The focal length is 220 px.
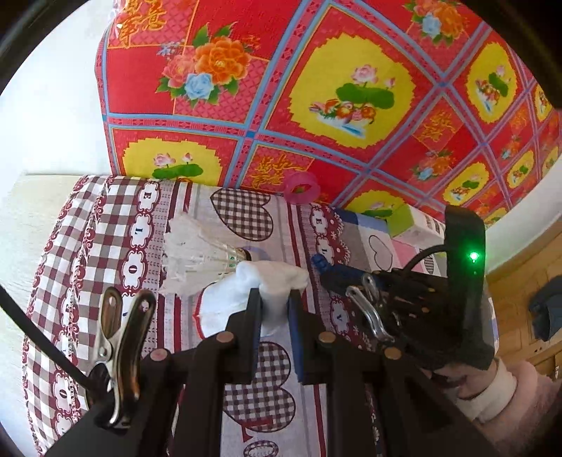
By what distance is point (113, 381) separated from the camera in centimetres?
4.3

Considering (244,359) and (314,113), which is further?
(314,113)

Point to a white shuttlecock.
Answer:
(196, 257)

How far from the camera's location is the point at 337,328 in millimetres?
202

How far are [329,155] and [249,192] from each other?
0.330ft

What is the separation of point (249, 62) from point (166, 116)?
8.4 cm

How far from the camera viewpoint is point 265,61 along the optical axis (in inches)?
4.68

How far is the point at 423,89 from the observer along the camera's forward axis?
12.9 cm

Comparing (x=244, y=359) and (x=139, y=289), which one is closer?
(x=244, y=359)

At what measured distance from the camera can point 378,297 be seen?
144mm

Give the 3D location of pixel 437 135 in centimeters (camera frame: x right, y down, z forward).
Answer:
(19.8, -12.6, 17.7)

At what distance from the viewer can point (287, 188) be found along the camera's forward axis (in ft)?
0.797

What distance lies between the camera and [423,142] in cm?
19.0

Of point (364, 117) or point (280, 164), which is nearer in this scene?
point (364, 117)

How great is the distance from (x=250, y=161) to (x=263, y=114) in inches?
2.33

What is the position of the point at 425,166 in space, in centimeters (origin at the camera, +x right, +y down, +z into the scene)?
(21.1, -10.1, 22.6)

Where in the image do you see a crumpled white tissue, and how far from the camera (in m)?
(245, 291), 0.116 m

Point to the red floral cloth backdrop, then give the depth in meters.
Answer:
[316,88], 0.143 meters

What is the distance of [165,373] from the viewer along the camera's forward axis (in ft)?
0.190

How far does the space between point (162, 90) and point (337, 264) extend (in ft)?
0.793
